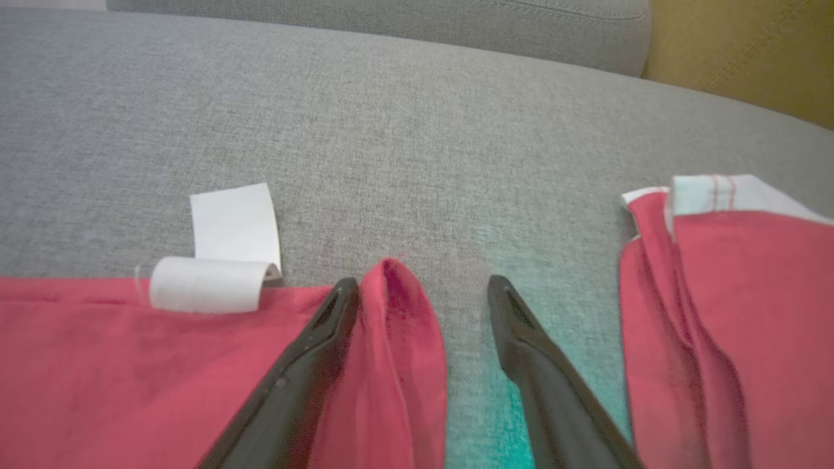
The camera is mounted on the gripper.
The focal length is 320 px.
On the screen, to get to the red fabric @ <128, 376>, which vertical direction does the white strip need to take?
Down.
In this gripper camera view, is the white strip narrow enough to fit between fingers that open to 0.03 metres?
Yes.
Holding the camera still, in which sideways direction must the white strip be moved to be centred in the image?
Right.
